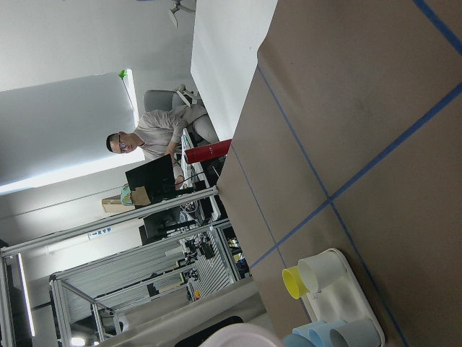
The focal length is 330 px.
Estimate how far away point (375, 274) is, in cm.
65.1
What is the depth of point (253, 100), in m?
0.95
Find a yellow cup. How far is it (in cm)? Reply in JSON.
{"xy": [294, 285], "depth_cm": 83.3}
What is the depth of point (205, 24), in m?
1.43
